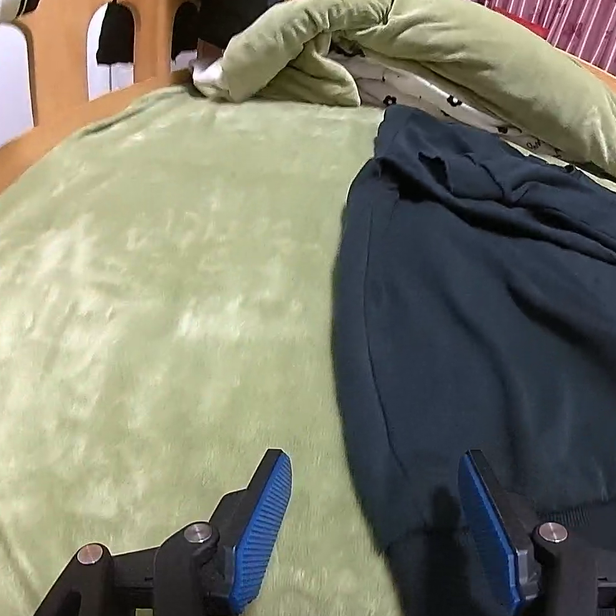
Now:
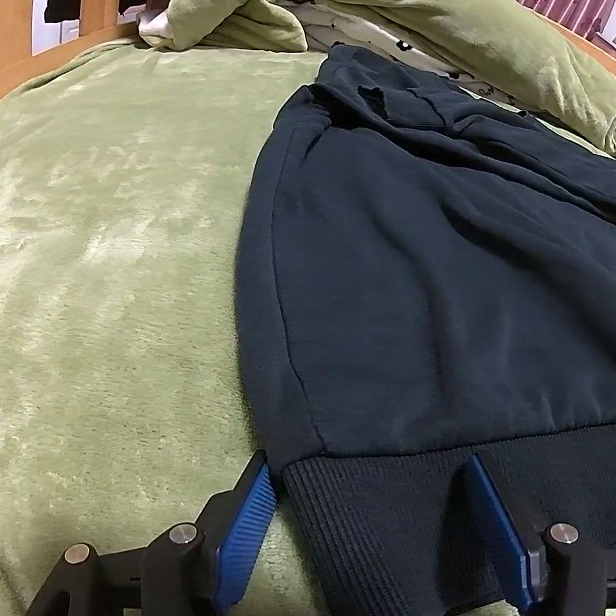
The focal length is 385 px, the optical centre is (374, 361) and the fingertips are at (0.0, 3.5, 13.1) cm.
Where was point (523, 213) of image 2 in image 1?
[577, 289]
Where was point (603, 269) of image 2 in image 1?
out of view
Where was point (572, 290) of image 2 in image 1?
out of view
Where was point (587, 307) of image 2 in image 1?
out of view
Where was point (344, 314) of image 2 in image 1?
[433, 403]
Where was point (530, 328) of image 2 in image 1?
[585, 406]
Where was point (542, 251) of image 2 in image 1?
[597, 332]
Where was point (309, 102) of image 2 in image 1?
[377, 176]
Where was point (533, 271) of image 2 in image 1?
[586, 349]
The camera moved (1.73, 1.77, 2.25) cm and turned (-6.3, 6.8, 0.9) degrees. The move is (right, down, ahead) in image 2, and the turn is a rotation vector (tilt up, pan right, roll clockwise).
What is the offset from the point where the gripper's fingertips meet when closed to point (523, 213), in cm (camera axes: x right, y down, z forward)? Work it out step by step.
In image 1: (577, 289)
Lens distortion: too large to triangulate
Depth ≈ 25.4 cm
Right of the camera ≈ 11.0 cm
Down from the camera ≈ -10.9 cm
Offset = (right, down, depth) − fingertips = (11.0, -10.9, 25.4) − (0.0, 3.5, 13.1) = (11.0, -14.4, 12.3) cm
Would closing now pinch that exact spot? no
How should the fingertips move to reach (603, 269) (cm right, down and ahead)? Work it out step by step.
In image 1: out of view, so can't triangulate
Depth ≈ 17.2 cm
Right of the camera ≈ 12.0 cm
Down from the camera ≈ -4.8 cm
Offset = (right, down, depth) − fingertips = (12.0, -4.8, 17.2) − (0.0, 3.5, 13.1) = (12.0, -8.3, 4.1) cm
Would closing now pinch that exact spot? no
